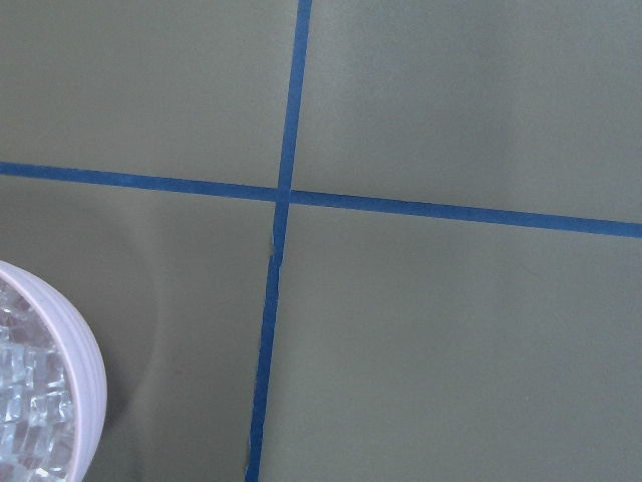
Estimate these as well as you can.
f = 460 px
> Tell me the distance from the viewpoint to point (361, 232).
I'd estimate 34.4 centimeters.
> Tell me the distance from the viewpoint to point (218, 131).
I'd estimate 35.2 centimeters.
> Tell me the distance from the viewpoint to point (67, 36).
I'd estimate 36.2 centimeters.
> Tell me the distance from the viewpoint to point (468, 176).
I'd estimate 34.1 centimeters.
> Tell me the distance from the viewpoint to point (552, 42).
I'd estimate 34.2 centimeters.
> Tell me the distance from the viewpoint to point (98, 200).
I'd estimate 35.5 centimeters.
